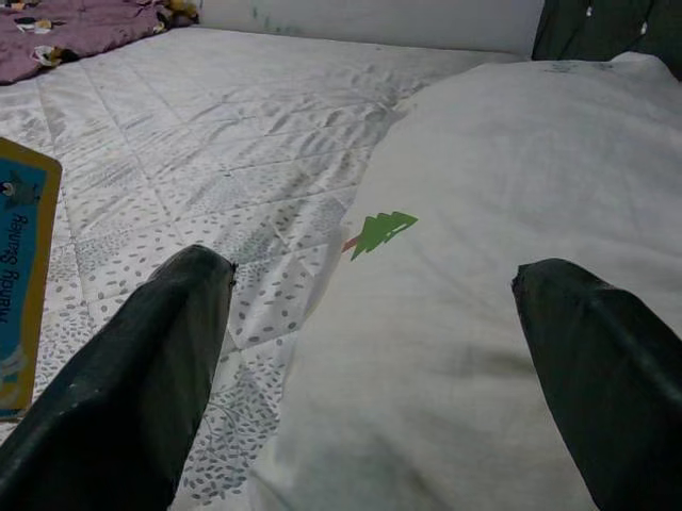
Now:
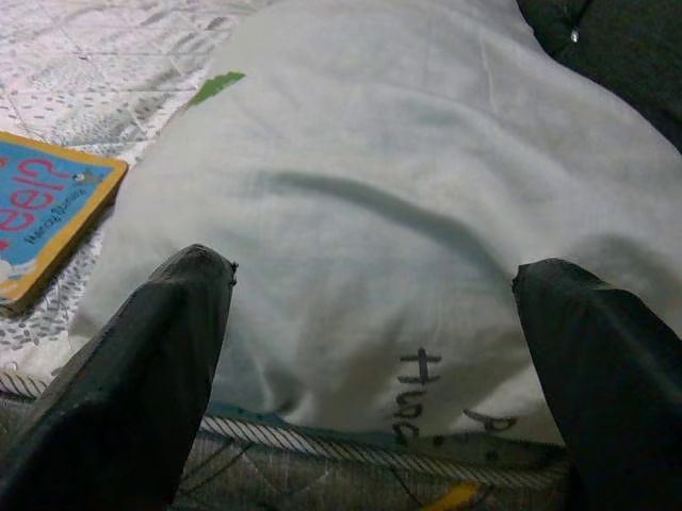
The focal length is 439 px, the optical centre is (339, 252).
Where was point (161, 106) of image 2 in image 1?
[297, 214]
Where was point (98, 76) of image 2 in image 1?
[241, 191]
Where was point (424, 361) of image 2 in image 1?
out of view
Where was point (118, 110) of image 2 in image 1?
[262, 224]
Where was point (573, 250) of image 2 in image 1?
out of view
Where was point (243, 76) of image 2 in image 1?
[415, 220]
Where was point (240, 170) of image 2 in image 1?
[442, 343]
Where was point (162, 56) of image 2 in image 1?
[291, 162]
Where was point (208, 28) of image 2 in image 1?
[326, 125]
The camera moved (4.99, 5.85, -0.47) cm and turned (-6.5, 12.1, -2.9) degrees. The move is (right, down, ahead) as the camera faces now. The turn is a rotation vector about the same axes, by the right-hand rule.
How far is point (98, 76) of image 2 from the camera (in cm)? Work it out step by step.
In image 1: (241, 191)
Lens distortion: small
With the camera's turn undone = (241, 191) rotated by (6.5, -12.1, 2.9) degrees = (138, 125)
Shift in y = 125 - 76 = 49 px
Pixels from centre = 125 - 252 = -127 px
Depth = (focal length * move down - pixels from centre * move ahead) / shift = (439 * 5.85 - (-127) * (-0.47)) / 49 = (2568.15 - 59.69) / 49 = 2508.46 / 49 = 51.2 cm
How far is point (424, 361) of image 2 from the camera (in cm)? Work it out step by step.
In image 1: out of view, so can't triangulate
Depth ~ 19.0 cm
